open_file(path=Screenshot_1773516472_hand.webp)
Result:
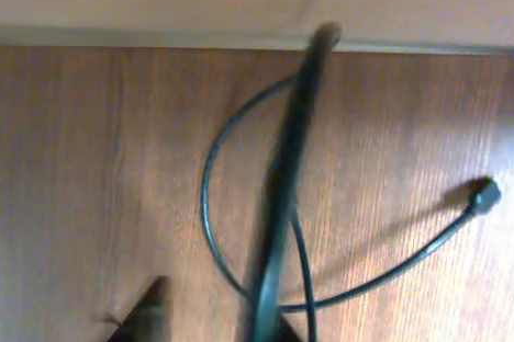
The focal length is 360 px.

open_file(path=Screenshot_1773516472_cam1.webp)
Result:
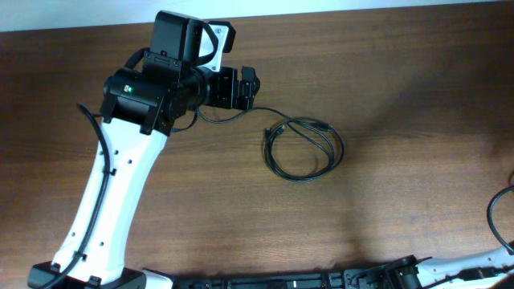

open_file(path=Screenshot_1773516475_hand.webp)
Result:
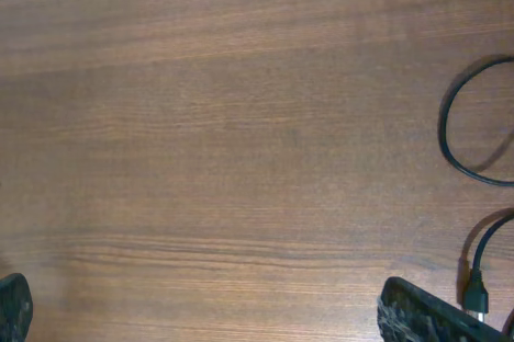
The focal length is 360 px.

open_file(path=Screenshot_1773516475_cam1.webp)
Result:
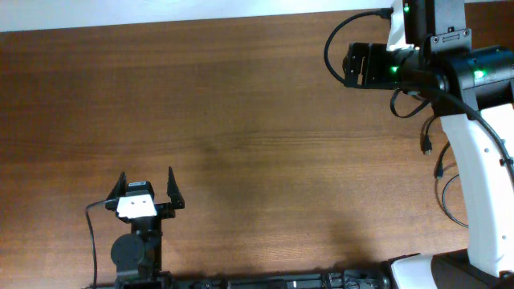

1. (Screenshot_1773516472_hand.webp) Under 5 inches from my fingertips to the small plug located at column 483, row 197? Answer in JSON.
{"estimate": false}
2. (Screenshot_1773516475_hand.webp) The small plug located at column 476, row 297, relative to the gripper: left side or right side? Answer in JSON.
{"estimate": "right"}
